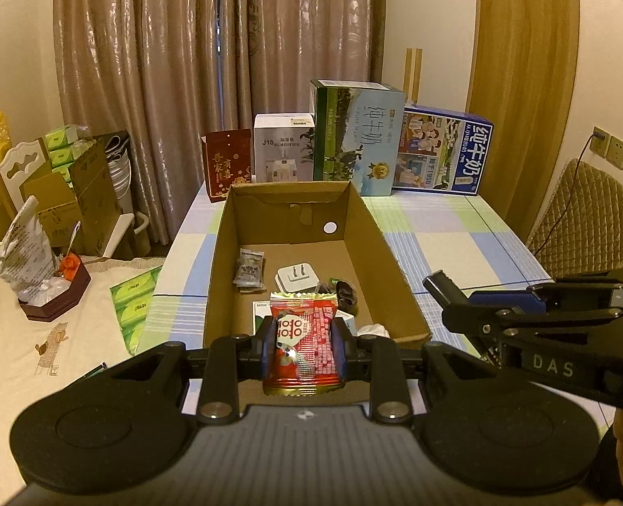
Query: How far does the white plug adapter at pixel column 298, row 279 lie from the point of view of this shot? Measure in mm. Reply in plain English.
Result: From the lens, the white plug adapter at pixel column 298, row 279 is about 462 mm away.
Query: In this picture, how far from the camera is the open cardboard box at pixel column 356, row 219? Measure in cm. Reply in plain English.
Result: Seen from the camera, the open cardboard box at pixel column 356, row 219 lies at a depth of 49.9 cm.
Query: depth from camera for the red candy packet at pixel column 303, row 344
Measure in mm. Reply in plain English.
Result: The red candy packet at pixel column 303, row 344 appears at a camera distance of 145 mm.
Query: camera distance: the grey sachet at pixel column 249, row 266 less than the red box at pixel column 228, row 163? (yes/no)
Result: yes
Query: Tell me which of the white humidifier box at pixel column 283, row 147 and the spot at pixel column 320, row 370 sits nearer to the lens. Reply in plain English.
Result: Between the white humidifier box at pixel column 283, row 147 and the spot at pixel column 320, row 370, the lens is nearest to the spot at pixel column 320, row 370.
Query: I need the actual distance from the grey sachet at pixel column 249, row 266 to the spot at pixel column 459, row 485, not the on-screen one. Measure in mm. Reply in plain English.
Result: The segment joining the grey sachet at pixel column 249, row 266 and the spot at pixel column 459, row 485 has a length of 471 mm.
